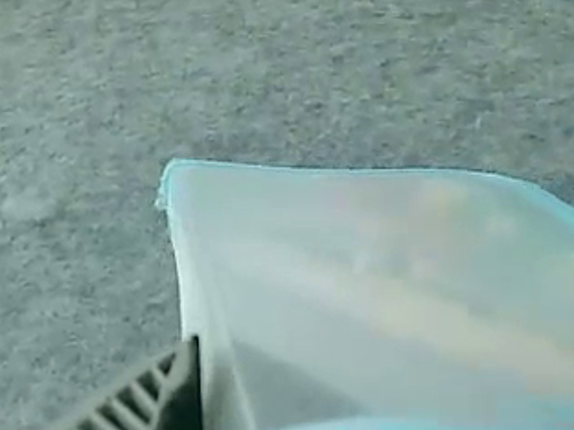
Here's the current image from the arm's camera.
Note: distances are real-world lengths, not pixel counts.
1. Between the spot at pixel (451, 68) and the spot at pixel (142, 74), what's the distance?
0.138 metres
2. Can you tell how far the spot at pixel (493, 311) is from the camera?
0.236 metres
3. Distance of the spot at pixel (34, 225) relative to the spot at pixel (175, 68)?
0.101 metres
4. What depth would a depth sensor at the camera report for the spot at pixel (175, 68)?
0.375 metres
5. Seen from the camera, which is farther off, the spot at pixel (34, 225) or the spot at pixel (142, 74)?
The spot at pixel (142, 74)
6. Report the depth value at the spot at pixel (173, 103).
0.358 metres
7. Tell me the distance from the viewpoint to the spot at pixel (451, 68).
0.341 metres
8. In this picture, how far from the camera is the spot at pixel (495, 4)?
0.366 metres
